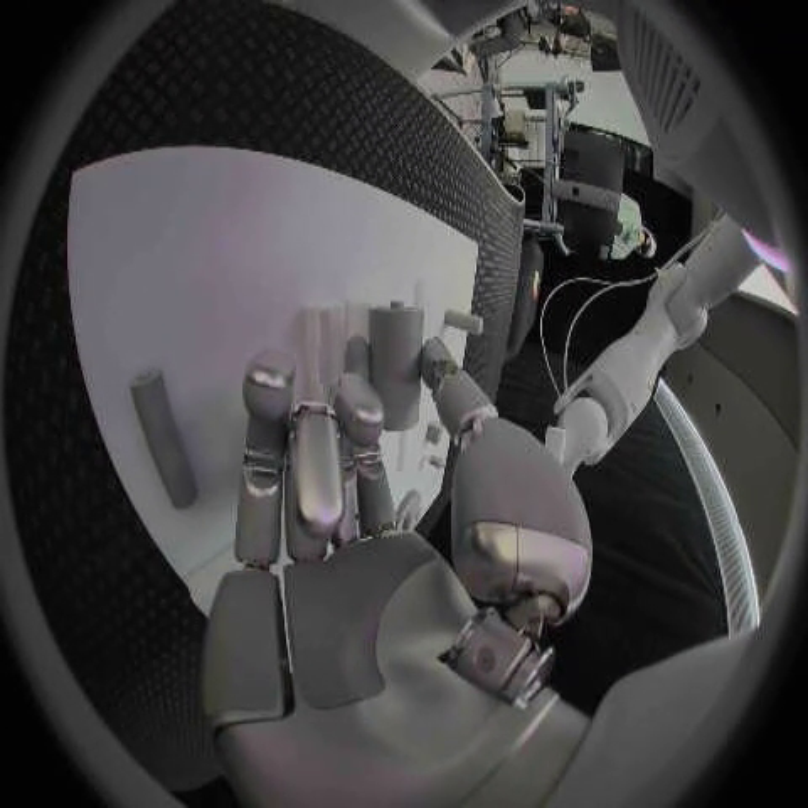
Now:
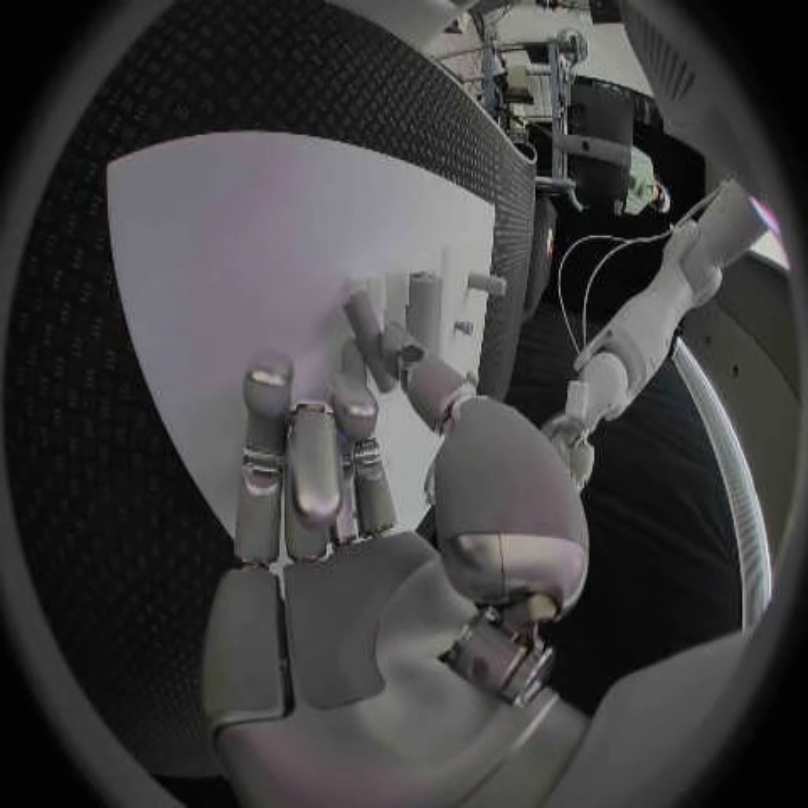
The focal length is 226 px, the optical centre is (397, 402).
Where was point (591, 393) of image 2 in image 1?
[570, 438]
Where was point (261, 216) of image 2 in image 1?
[226, 234]
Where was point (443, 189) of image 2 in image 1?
[425, 222]
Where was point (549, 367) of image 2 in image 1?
[530, 407]
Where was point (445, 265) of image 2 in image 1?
[418, 299]
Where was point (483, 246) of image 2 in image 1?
[465, 283]
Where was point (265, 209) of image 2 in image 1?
[230, 227]
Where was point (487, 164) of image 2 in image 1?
[474, 202]
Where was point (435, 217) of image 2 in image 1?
[414, 251]
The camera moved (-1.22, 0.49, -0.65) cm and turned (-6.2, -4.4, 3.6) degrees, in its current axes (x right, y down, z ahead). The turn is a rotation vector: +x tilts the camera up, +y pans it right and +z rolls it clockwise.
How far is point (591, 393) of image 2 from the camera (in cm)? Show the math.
Match in image 1: (570, 438)
Lens distortion: too large to triangulate
Depth by eye ≈ 27.2 cm
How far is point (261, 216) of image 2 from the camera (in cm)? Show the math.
Match in image 1: (226, 234)
Lens distortion: too large to triangulate
Depth by eye ≈ 7.6 cm
